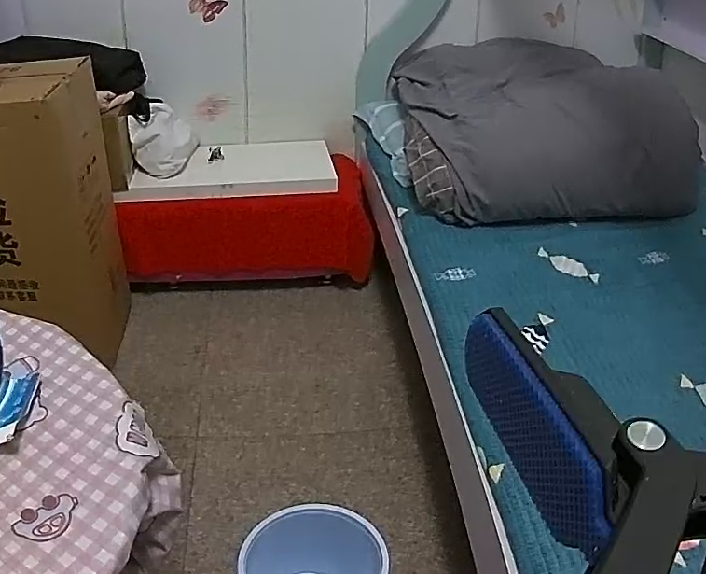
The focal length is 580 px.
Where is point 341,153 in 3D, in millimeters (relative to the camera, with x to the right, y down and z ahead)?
(-36, -468, 1998)

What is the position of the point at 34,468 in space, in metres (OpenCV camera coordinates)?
(-0.301, 0.198, 0.496)

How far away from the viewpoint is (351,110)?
1.907 metres

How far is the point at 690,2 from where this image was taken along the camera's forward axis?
5.130 ft

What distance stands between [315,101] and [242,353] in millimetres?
867

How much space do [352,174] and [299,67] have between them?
393 millimetres

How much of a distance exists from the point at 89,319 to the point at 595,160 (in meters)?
1.369

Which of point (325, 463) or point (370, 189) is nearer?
point (325, 463)

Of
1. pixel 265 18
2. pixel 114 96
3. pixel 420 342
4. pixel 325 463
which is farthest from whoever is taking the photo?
pixel 265 18

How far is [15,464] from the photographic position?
1.625ft

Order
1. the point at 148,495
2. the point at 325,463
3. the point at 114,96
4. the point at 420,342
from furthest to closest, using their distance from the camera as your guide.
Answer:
the point at 114,96 > the point at 325,463 > the point at 420,342 > the point at 148,495

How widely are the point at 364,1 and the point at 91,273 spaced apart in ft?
3.876

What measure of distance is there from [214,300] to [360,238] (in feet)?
1.674

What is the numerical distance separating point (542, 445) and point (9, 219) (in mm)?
1413

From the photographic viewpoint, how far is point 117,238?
5.245 ft

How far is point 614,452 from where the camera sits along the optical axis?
0.083 meters

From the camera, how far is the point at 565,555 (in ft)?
2.385

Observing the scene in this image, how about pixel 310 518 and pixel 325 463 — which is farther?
pixel 325 463

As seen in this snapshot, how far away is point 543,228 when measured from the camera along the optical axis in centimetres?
143.6

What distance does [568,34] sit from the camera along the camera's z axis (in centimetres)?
181.8

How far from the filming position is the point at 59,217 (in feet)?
4.046

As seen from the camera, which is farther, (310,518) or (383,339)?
(383,339)

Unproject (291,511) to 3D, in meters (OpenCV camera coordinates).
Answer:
(-0.091, 0.404, 0.975)
